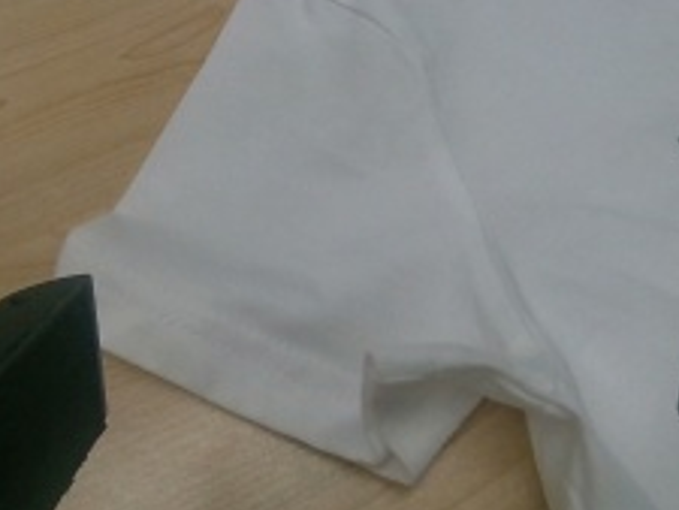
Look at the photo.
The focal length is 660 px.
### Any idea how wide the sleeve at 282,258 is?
The real-world width of the sleeve at 282,258 is close to 10.7 centimeters.

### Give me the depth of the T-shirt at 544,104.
The T-shirt at 544,104 appears at a camera distance of 19.9 centimeters.

